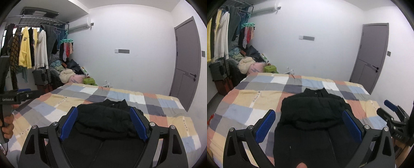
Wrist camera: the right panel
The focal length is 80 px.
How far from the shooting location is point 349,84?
1.028m

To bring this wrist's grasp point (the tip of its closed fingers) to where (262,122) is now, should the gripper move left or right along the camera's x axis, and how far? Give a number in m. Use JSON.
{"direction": "left", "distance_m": 0.053}

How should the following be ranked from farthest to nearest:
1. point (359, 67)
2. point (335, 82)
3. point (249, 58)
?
1. point (359, 67)
2. point (249, 58)
3. point (335, 82)

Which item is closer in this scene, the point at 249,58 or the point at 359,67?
the point at 249,58

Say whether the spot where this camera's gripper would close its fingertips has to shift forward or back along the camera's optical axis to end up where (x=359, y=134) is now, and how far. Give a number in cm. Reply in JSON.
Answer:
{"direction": "back", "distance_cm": 7.4}

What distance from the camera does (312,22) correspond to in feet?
4.371

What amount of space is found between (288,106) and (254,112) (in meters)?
0.256

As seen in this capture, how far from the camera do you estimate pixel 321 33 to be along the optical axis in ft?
4.887

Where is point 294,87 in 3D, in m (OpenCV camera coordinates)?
(-0.147, 0.007, 0.797)

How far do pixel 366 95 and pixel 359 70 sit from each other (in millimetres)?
1130

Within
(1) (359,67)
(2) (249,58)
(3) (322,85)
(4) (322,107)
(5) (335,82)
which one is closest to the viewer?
(4) (322,107)

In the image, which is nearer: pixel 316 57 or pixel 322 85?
pixel 322 85

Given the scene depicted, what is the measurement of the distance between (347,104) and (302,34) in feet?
5.423

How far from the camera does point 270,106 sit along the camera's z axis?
523 millimetres

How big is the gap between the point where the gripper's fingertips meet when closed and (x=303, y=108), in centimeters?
30.8

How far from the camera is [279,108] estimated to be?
525 mm

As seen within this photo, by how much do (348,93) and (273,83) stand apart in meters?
0.843

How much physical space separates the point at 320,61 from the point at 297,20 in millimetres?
1166

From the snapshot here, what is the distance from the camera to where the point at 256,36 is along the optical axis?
52.55 inches

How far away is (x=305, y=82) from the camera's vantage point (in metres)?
0.920

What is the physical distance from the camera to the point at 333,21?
1.318 metres

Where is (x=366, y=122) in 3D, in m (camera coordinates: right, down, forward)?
(0.482, 0.300, 0.483)

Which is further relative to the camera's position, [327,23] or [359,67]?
[359,67]

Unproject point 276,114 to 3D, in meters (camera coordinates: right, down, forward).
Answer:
(-0.216, 0.185, 0.475)

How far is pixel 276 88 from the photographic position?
2.353 ft

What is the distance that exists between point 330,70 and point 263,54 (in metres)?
1.763

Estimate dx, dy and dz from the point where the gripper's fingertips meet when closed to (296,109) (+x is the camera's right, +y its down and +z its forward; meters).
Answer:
(-0.068, 0.093, 0.288)
